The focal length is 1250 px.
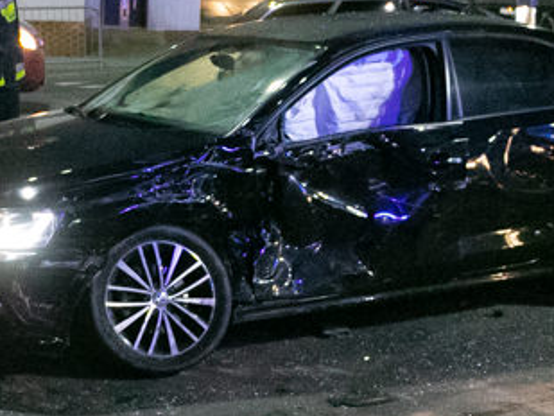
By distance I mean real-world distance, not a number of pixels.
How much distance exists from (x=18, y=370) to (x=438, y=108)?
2.47m

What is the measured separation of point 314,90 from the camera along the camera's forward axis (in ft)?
20.0

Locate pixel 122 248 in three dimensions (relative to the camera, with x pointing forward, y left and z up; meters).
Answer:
(5.43, 0.67, -0.18)

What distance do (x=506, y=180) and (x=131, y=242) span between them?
2.09m

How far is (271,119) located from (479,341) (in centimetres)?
155

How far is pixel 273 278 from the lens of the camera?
5857 millimetres

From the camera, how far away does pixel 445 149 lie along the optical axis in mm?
6331

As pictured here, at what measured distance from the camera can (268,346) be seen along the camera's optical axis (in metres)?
6.17

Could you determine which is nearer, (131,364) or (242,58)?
(131,364)

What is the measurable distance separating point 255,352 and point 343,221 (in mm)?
756

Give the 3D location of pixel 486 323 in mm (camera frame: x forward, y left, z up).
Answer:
(6735, -1062, -589)

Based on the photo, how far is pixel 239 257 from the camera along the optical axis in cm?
576

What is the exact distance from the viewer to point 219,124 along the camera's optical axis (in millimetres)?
5950

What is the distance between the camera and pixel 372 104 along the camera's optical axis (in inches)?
248

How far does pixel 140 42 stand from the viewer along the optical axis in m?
29.3

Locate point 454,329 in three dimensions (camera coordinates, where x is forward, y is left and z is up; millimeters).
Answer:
(6613, -884, -609)

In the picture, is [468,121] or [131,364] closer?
[131,364]

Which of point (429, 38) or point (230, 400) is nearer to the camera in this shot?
point (230, 400)

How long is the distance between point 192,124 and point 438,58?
135cm

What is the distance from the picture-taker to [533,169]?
6635 mm

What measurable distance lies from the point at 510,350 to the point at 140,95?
228 cm
